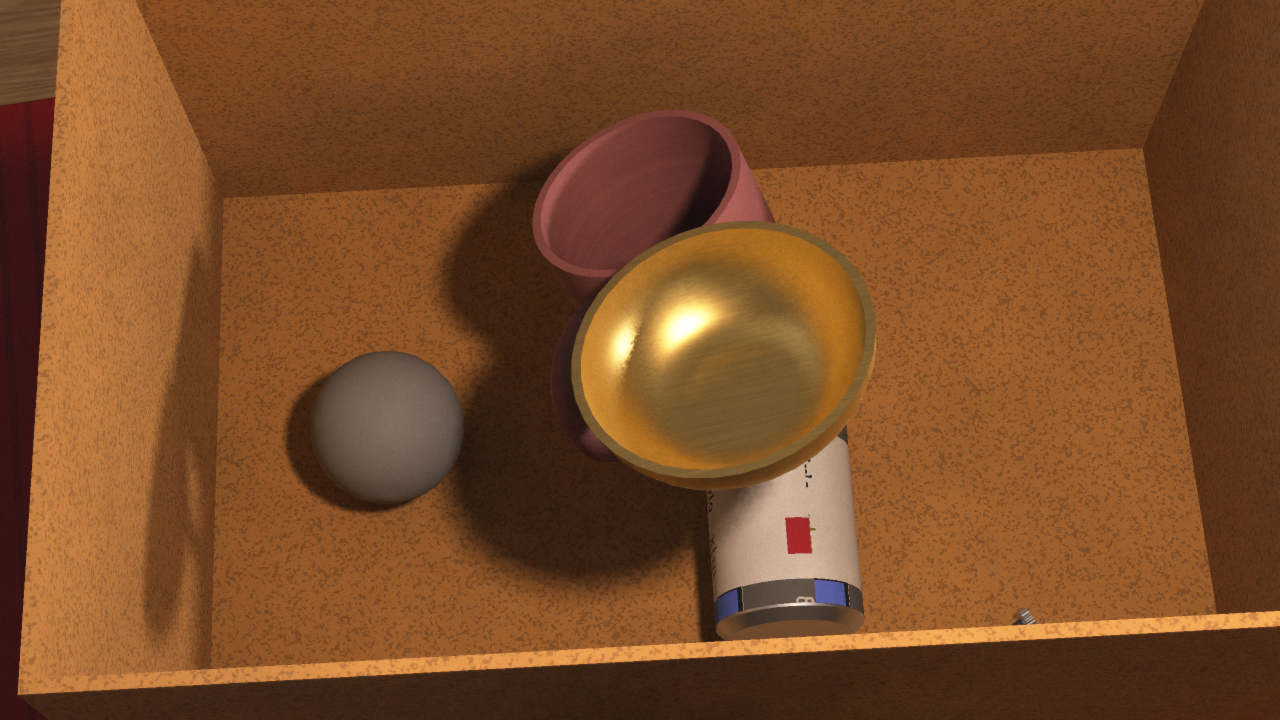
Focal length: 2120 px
The additional distance from the camera to the ball at [387, 427], beyond the surface at [743, 449], is 11.3 centimeters.
The bowl at [725, 355] sits 66.8 centimeters from the camera.
Taking depth into account, the surface at [977, 23] and the ball at [387, 427] are 25.6 centimeters apart.
Between the surface at [127, 703] and the surface at [234, 381], the greater distance from the camera belongs to the surface at [234, 381].
